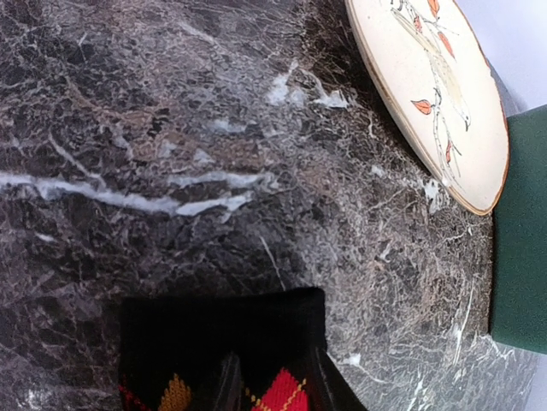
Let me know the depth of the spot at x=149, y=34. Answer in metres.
Roughly 0.091 m.
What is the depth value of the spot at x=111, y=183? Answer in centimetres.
Somewhere near 8.4 cm.
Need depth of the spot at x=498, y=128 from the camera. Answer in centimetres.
The depth is 19.0 cm.
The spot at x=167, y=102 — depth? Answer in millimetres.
It's 94 mm away.
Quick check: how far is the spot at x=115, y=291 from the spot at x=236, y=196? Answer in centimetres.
My estimate is 5.2 cm.
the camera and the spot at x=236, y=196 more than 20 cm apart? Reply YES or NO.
NO
